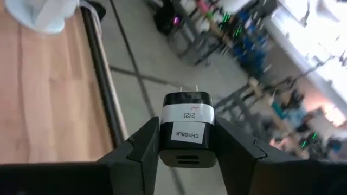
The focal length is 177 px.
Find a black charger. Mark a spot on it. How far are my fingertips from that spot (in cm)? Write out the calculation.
Where the fingertips would meet: at (190, 126), depth ≈ 10.9 cm
Black charger: at (187, 127), depth ≈ 9.3 cm
Ahead = object depth - fingertip depth = 9.3 - 10.9 = -1.6 cm
Right of the fingertips ≈ -0.3 cm
Down from the fingertips ≈ -0.2 cm
Distance = sqrt(ahead^2 + right^2 + down^2) = sqrt((-1.6)^2 + (-0.3)^2 + (-0.2)^2) = 1.6 cm
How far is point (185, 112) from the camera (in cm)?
9.7
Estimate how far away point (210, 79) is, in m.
3.828
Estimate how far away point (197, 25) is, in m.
3.519
